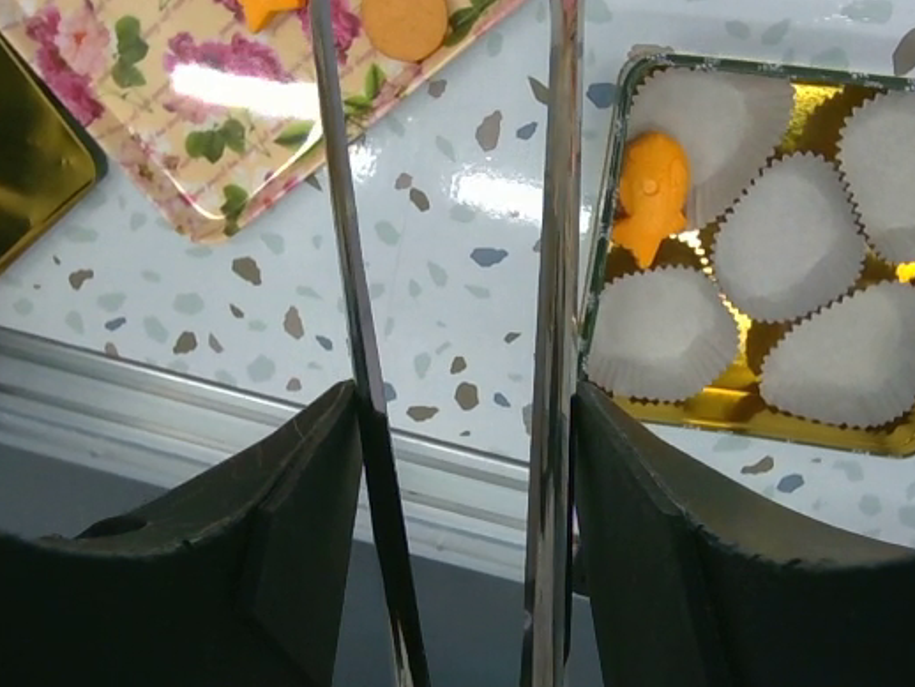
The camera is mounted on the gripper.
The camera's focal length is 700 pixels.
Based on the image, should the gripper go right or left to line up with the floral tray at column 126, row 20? left
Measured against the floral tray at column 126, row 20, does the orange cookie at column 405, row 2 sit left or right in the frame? right
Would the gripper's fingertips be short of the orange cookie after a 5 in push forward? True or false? True
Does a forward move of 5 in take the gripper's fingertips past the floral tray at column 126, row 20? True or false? False
